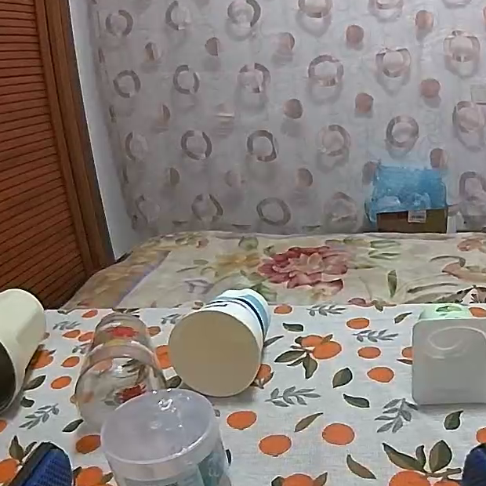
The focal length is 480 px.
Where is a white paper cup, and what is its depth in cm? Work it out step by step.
Position in the image: (219, 340)
Opposite edges: (203, 308), (249, 383)
Apparent span = √((249 - 203)² + (383 - 308)²) = 88 px
Physical span ≈ 6.5 cm
Depth = focal length · physical span / apparent span = 480 · 6.5 / 88 = 35.5 cm
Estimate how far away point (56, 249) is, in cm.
133.0
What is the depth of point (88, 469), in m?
0.30
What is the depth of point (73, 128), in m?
1.45
